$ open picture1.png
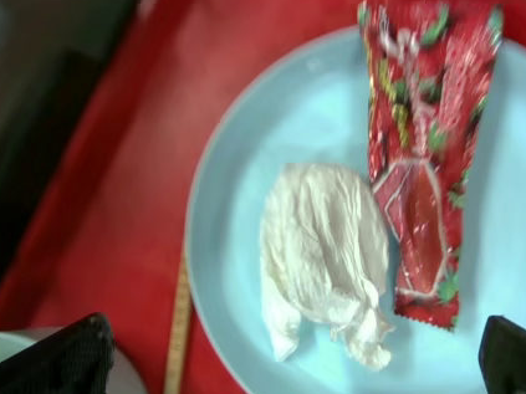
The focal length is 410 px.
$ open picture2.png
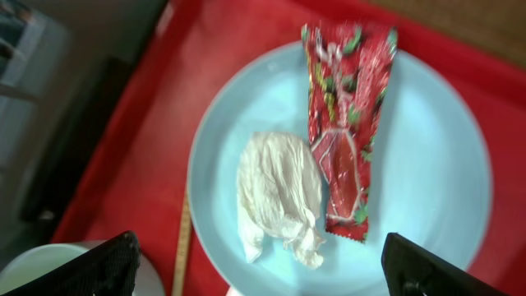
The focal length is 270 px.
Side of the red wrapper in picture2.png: right.
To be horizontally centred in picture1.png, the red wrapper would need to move left.
